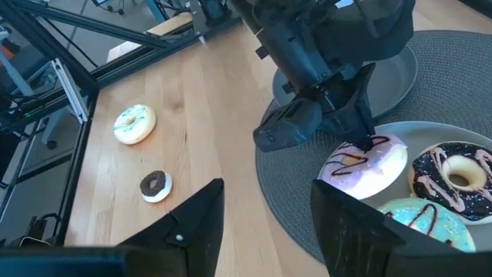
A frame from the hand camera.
[request] By how much, and which way, is the chocolate donut located at (478, 200) off to the side of the gripper?
[reply] 190 mm to the right
[request] Side offset from my fingertips to the light grey plate located at (393, 78)?
[reply] 192 mm to the right
